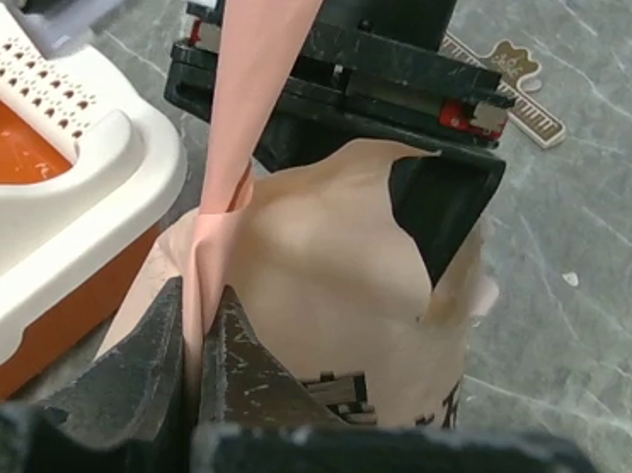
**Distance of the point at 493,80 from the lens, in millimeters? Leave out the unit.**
187

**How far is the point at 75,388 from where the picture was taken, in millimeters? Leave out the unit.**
85

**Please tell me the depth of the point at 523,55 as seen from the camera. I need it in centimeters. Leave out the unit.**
52.3

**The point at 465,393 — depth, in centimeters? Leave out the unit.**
38.3

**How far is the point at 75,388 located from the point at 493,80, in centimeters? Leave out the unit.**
14.4

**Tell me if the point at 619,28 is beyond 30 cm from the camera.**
Yep

